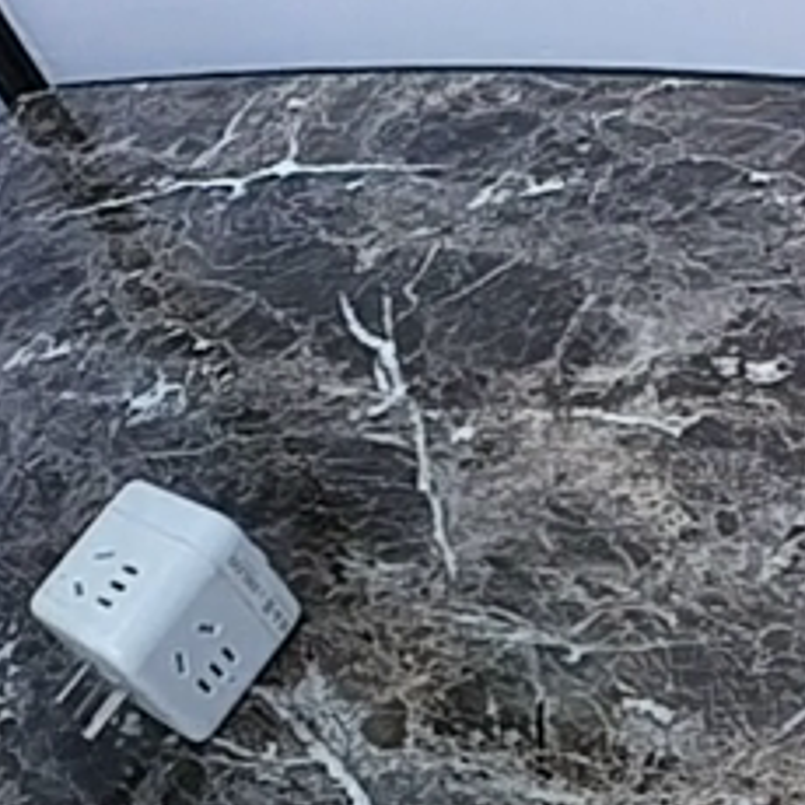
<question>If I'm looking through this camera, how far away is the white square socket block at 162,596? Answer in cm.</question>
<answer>35.2cm</answer>
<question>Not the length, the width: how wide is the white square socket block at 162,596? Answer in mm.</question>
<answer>71mm</answer>
